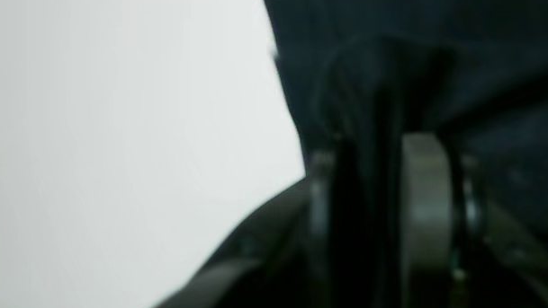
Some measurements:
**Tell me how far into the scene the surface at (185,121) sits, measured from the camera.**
Roughly 20.8 centimeters

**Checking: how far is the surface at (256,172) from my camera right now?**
Roughly 18.6 centimeters

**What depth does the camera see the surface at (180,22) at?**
Roughly 21.6 centimeters

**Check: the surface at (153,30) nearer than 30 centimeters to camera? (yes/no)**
Yes

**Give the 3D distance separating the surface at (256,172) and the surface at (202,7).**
Roughly 7.0 centimeters

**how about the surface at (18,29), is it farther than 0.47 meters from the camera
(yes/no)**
No

